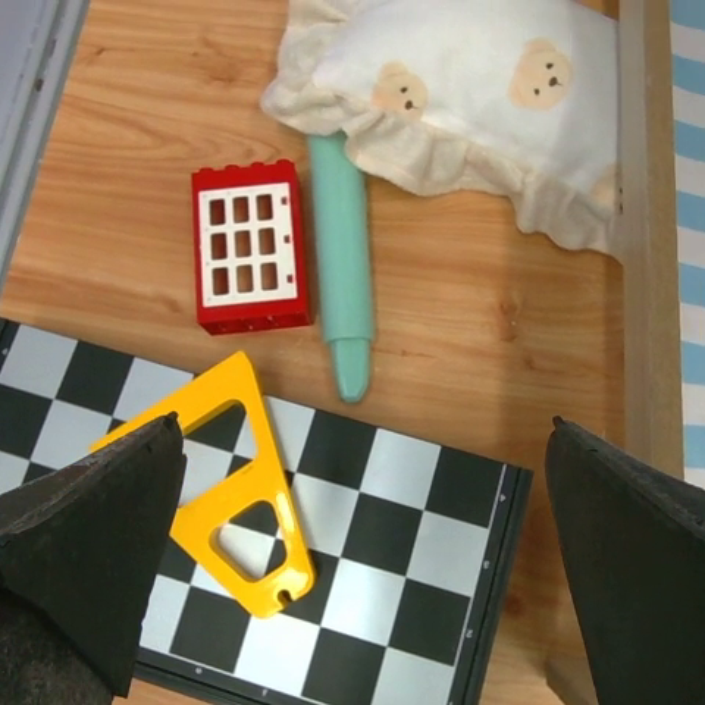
Question: From the jaws, how far left or right is the pillow at (464, 87), in cm? Round it. Number only. Use signs: + is right.
Answer: 6

Question: From the jaws, how far left or right is the teal pen at (338, 190), in cm? Round it. Number only. Count right as positive.
Answer: -2

Question: how much further does the gripper need to advance to be level with the teal pen at (338, 190)
Give it in cm. Round it. Number only.
Answer: 24

Question: Project the fingertip-to-pillow at (464, 87) vector onto the approach axis: how long is it, in cm? Round it. Number only.
Answer: 27

